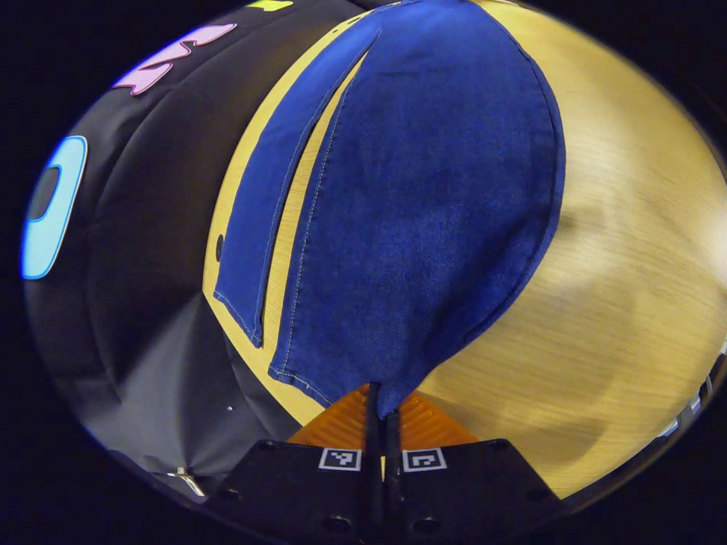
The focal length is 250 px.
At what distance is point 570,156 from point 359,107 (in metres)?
0.156

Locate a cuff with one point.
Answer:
(354, 378)

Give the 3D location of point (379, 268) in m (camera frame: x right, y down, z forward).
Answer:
(0.009, -0.003, 0.132)

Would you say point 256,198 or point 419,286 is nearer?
point 419,286

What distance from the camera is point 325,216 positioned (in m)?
0.168

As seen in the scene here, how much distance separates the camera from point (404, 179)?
0.399 ft

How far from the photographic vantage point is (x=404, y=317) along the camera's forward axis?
0.120 metres

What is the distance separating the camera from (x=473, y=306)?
9.5 cm

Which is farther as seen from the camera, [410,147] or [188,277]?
[188,277]

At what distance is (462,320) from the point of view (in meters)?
0.098

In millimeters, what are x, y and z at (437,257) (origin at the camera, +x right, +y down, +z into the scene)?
(34, -8, 108)

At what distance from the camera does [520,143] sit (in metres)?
0.077

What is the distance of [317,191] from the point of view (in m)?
0.176

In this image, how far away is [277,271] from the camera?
0.228 metres

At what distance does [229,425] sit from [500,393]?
55.6 centimetres

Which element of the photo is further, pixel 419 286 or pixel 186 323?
pixel 186 323

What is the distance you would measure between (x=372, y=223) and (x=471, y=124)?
0.085m

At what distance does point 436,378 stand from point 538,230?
0.301ft
